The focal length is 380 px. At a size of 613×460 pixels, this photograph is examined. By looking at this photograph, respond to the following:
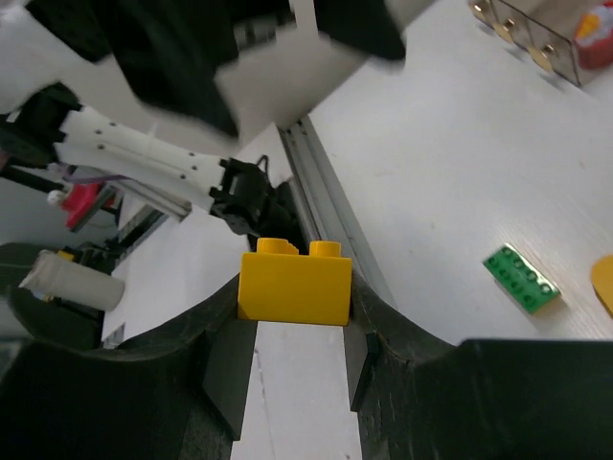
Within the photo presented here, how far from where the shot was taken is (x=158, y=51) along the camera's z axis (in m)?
0.15

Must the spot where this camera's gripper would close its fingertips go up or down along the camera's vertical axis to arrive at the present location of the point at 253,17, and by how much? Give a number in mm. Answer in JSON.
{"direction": "up", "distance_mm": 137}

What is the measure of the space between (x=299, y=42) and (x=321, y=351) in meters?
0.55

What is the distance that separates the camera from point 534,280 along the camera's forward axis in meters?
0.33

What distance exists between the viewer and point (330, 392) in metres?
0.43

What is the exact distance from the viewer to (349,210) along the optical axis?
552 mm

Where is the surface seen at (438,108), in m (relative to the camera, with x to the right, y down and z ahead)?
(0.174, -0.167, 0.529)

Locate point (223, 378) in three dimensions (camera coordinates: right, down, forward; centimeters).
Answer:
(-2.2, 3.6, 8.8)

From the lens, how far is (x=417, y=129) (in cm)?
53.5

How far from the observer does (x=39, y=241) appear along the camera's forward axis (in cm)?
247.2

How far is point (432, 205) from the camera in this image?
46.2 centimetres

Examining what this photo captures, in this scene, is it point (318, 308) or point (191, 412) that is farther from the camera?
point (318, 308)

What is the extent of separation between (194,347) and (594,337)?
0.35m

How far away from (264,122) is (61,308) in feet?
5.49

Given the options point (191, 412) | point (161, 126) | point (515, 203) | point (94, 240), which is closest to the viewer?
point (191, 412)

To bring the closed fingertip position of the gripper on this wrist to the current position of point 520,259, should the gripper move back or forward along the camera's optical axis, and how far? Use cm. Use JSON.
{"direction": "forward", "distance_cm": 18.9}

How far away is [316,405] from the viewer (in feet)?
1.42

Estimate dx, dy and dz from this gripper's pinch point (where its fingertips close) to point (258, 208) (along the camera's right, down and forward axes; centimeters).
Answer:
(-7.3, -4.5, 37.1)

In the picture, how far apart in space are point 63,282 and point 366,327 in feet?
2.95

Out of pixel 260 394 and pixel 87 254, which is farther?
pixel 87 254

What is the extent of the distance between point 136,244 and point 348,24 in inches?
36.72

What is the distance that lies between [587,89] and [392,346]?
0.47m

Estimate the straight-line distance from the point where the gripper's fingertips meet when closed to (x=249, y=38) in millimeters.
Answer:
143

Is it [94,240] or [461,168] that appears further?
[94,240]

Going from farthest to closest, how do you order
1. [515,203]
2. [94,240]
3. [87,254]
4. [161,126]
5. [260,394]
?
[94,240] → [87,254] → [161,126] → [260,394] → [515,203]

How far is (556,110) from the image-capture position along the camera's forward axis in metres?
0.42

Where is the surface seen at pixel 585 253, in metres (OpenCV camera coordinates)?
(0.245, 0.024, 0.336)
